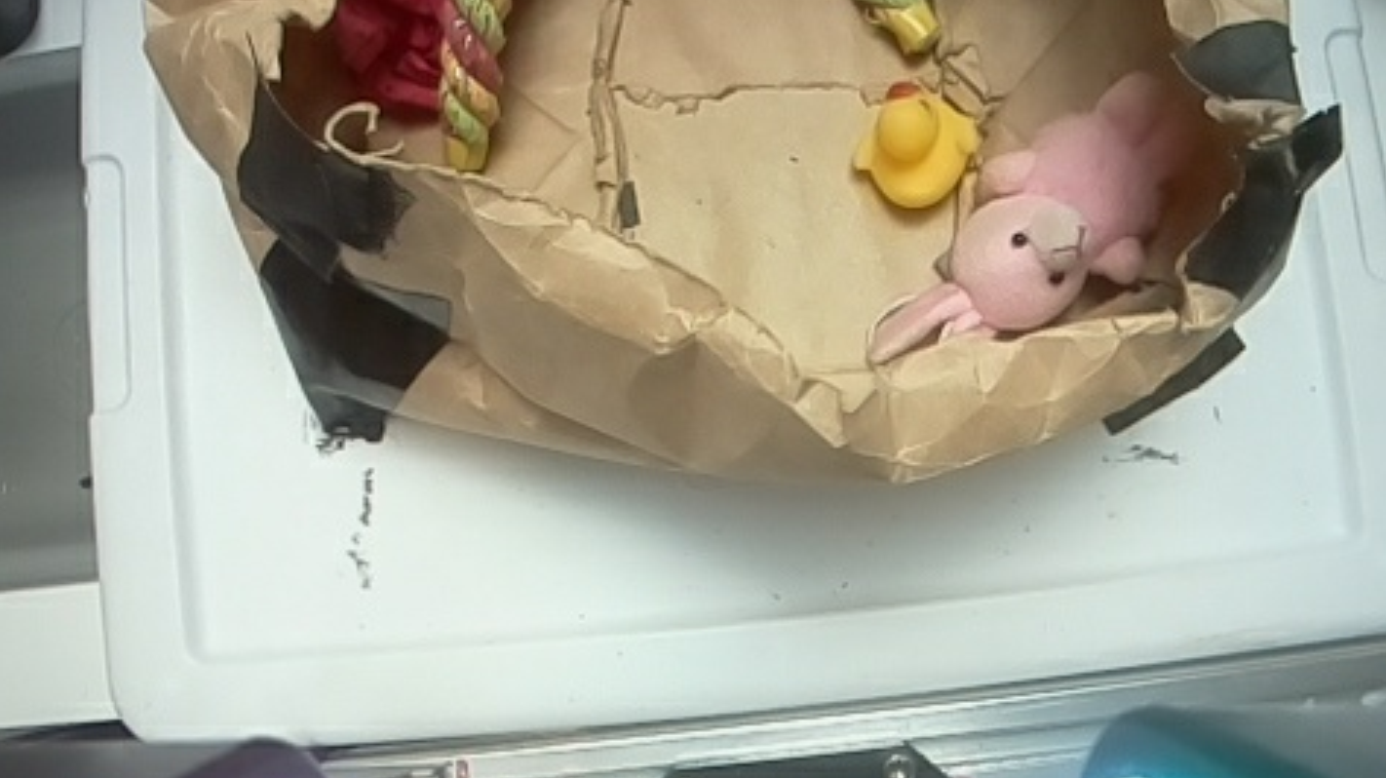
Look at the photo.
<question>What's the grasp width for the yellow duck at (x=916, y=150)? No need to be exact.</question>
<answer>~3 cm</answer>
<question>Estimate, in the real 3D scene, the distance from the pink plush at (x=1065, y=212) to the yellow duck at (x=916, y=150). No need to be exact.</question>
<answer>~5 cm</answer>
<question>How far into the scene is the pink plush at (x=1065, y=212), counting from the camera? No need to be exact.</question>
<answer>~26 cm</answer>
